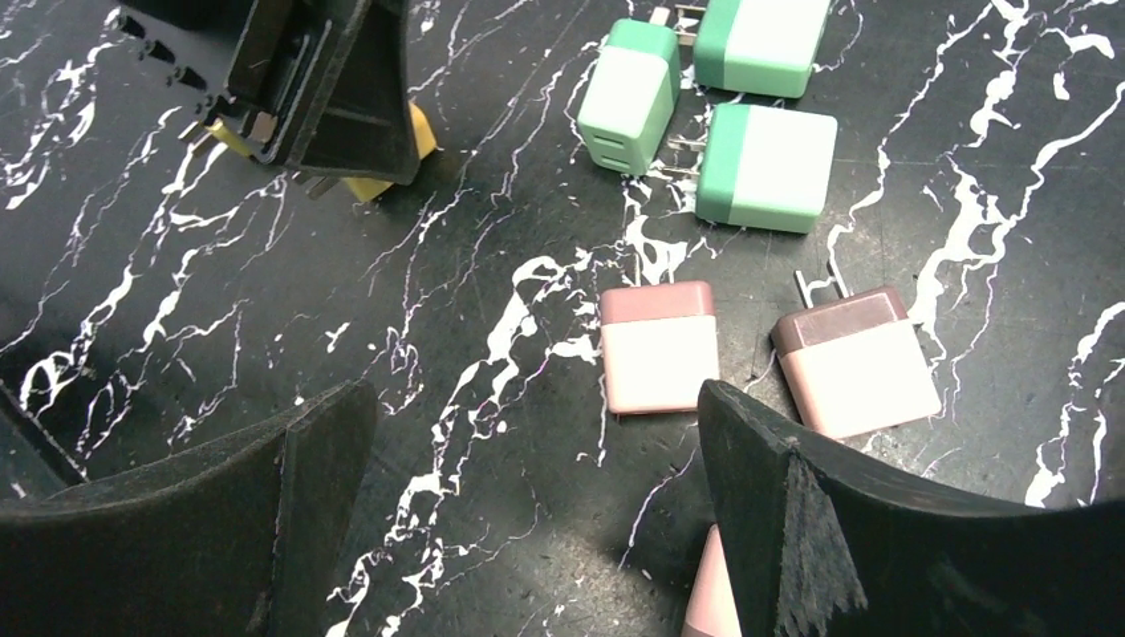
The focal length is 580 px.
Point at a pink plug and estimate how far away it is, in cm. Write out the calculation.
Location: (661, 348)
Opposite edges: (653, 286), (666, 411)
Size in pixels = sqrt((666 - 653)^2 + (411 - 286)^2) = 126 px
Real size: about 4.5 cm
Depth = focal length * real size / size in pixels = 580 * 4.5 / 126 = 20.7 cm
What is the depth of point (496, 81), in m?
0.28
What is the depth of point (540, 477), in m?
0.23
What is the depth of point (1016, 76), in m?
0.22
